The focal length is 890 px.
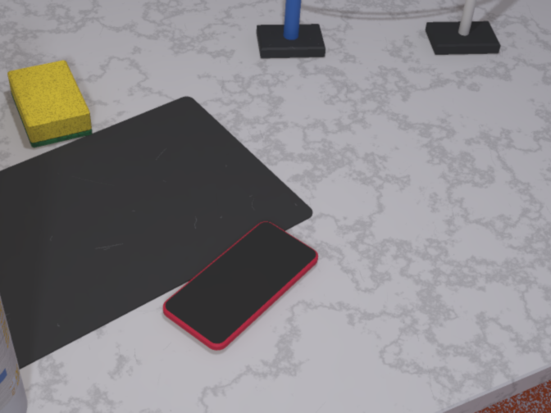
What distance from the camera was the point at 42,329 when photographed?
0.743 metres

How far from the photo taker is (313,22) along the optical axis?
3.586ft

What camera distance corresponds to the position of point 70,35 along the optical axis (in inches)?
41.18

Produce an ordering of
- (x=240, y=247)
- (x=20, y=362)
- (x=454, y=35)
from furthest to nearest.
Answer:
1. (x=454, y=35)
2. (x=240, y=247)
3. (x=20, y=362)

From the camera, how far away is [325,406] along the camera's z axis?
2.317 feet

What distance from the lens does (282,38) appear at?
3.410 ft

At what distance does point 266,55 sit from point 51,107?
0.860 feet

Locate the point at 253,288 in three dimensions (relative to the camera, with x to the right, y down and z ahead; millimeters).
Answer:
(-19, 72, 775)

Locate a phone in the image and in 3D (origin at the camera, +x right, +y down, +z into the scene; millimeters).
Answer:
[239,285], at (-31, 69, 776)

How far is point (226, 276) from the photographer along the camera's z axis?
2.569 feet

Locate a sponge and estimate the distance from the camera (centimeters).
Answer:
(49, 103), 90.4 centimeters

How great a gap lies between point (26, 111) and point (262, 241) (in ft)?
0.922

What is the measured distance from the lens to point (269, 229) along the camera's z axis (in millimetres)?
826

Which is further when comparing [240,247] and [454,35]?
[454,35]

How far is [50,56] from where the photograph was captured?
1.014m

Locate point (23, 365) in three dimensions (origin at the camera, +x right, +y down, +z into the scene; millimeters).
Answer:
(-202, 128, 716)

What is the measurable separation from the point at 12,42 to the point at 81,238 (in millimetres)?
331

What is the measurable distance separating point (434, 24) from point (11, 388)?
2.219 ft
